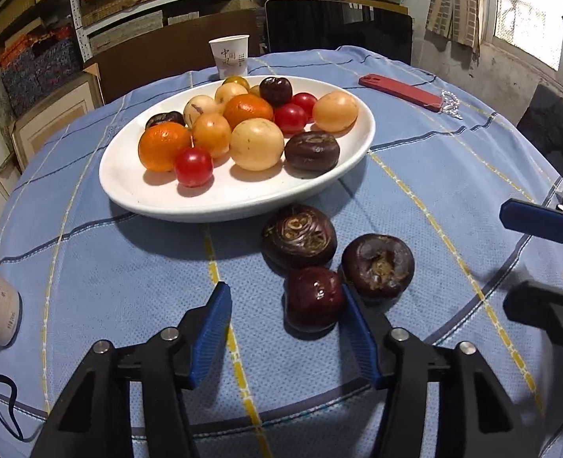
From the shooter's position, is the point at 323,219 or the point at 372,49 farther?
the point at 372,49

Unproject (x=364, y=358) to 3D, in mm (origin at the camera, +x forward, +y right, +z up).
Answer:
(75, 30, -47)

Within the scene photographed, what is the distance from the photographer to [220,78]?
390 millimetres

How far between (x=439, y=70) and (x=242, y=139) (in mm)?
1732

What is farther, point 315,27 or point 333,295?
point 315,27

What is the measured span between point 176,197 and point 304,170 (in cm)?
9.9

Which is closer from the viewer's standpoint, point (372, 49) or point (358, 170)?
point (358, 170)

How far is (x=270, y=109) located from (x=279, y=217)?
0.381ft

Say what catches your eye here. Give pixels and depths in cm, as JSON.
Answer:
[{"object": "white plate", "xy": [138, 181], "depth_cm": 18.3}, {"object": "blue tablecloth", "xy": [425, 188], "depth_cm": 18.0}, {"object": "small dark red fruit", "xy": [314, 298], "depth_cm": 10.8}]

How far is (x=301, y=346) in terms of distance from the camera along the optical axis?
11.3 cm

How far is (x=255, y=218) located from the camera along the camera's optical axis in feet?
0.543

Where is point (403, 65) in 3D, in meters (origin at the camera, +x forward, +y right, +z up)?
(0.425, 0.290, 0.388)

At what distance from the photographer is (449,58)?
968mm

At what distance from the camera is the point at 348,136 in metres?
0.202

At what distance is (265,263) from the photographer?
14.3 centimetres

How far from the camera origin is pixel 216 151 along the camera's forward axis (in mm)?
181

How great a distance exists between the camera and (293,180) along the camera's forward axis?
175 mm

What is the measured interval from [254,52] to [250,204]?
1266 mm
